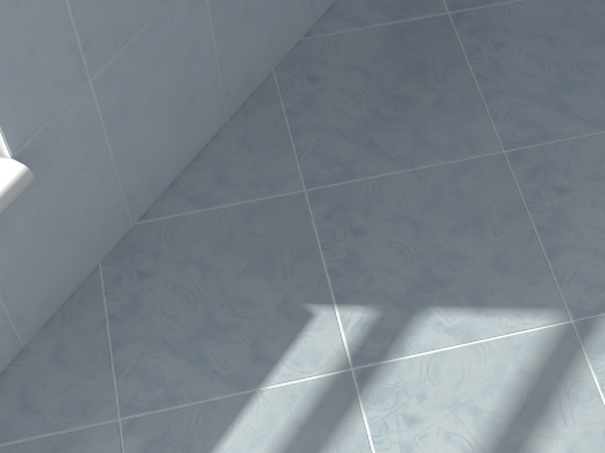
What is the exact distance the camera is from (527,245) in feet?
5.97

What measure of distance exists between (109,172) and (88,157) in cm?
7

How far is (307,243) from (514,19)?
23.8 inches

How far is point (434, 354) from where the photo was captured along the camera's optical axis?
1.72m

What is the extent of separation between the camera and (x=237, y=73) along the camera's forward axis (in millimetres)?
1958

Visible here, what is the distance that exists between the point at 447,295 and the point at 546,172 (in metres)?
0.29

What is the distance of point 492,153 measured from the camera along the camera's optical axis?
1932 mm

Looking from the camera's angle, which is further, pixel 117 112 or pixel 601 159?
pixel 601 159

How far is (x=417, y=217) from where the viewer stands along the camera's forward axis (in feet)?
6.12

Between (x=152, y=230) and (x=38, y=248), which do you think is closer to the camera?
(x=38, y=248)

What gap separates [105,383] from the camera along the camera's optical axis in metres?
1.73

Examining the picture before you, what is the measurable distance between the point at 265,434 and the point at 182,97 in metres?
0.53

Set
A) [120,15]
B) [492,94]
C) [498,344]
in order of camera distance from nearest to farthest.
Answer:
[120,15] < [498,344] < [492,94]

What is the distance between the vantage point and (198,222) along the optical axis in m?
1.88

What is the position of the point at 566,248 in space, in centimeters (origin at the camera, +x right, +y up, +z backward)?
(41, -3, -181)

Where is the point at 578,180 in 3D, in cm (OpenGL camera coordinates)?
(44, 7, -189)

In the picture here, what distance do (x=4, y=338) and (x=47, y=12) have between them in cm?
49

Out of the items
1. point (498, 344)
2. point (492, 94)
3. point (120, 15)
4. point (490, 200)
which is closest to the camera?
point (120, 15)

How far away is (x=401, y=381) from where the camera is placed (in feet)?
5.57

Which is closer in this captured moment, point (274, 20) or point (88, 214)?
point (88, 214)

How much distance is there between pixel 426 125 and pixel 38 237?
2.20 ft

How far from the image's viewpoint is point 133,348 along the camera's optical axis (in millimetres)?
1755

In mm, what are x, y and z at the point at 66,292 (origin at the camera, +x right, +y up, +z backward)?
(-349, -97, -1801)
